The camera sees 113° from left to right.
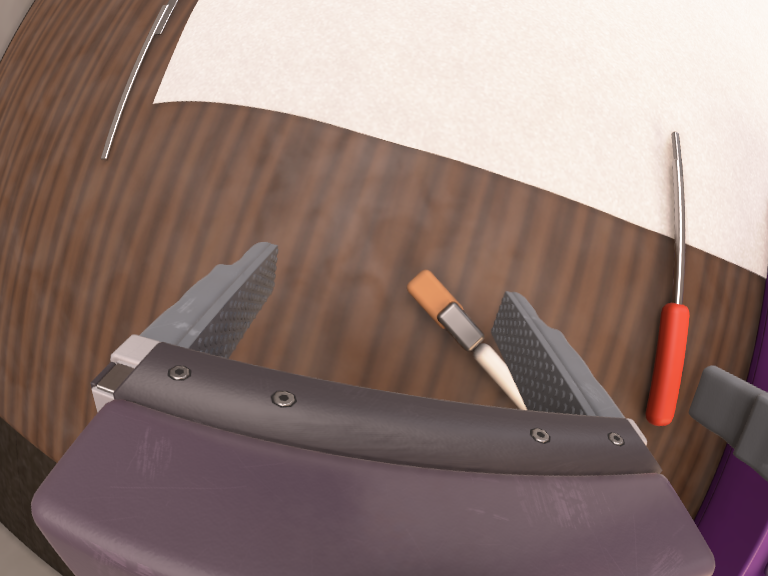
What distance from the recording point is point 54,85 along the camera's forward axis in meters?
0.260

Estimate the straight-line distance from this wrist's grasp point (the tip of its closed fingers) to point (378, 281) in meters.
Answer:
0.059

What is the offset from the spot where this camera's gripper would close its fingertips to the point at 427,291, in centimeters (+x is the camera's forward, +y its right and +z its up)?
(4.2, 2.3, -0.1)

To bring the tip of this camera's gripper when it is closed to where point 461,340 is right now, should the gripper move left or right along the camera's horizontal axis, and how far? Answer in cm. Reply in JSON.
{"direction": "right", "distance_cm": 4.3}

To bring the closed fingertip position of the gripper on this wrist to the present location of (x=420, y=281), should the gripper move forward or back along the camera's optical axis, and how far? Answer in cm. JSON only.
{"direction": "forward", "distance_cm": 4.3}

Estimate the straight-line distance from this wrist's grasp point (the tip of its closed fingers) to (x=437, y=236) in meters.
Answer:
0.074

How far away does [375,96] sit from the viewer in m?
0.246

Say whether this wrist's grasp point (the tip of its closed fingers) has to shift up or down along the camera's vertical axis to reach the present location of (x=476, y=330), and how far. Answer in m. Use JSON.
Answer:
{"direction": "down", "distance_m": 0.024}

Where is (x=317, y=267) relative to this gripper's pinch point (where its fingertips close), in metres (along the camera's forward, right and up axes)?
(0.060, -0.045, 0.014)

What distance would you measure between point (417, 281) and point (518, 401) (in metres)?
0.099

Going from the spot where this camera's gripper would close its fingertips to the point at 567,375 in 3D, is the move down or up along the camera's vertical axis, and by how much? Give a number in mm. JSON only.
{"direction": "down", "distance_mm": 28}

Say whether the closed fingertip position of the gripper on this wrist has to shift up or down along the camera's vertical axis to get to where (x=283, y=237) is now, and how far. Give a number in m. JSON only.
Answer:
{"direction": "up", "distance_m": 0.034}

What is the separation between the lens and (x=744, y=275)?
0.768 feet

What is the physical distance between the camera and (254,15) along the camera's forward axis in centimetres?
25.2

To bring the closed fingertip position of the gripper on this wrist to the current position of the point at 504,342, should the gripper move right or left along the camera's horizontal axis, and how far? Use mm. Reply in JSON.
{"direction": "right", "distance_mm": 53}

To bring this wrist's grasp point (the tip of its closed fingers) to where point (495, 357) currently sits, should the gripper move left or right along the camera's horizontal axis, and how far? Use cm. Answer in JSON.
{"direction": "right", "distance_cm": 6.6}

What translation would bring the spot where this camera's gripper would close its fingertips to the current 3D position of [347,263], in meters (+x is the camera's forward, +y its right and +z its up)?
(0.059, -0.026, 0.017)

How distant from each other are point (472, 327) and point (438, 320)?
0.067ft

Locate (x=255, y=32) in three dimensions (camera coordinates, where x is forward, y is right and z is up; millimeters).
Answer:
(251, -102, 202)
